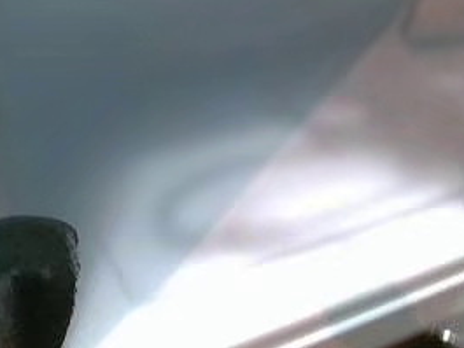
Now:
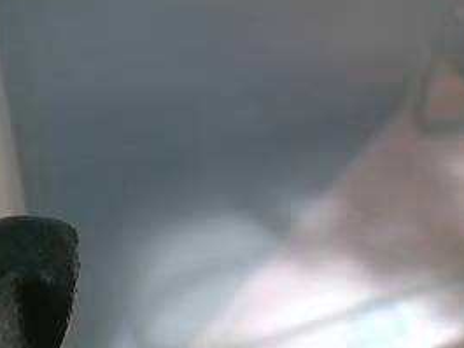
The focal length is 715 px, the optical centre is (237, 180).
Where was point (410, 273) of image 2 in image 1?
[401, 194]
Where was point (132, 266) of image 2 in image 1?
[109, 194]
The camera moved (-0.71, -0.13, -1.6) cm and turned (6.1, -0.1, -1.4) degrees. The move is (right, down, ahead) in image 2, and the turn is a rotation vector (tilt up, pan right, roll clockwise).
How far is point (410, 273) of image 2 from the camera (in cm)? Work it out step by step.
Same point in image 1: (401, 194)
Lens distortion: small
Without the rotation = (401, 194) rotated by (-6.1, 0.1, 1.4) degrees = (402, 275)
Shift in x = 402 − 410 = -8 px, too small to triangulate
Depth ≈ 30.6 cm
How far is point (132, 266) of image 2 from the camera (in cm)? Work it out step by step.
Same point in image 1: (109, 194)
Lens distortion: small
Without the rotation = (109, 194) rotated by (-6.1, 0.1, 1.4) degrees = (108, 267)
Shift in x = 108 − 132 = -24 px
Pixels from centre = 108 − 237 = -129 px
Depth = (focal length × move right − pixels from centre × move ahead) ÷ shift = (715 × (-0.71) − (-129) × (-1.6)) ÷ (-24) = (-507.65 − 206.4) ÷ (-24) = -714.05 ÷ (-24) = 29.8 cm
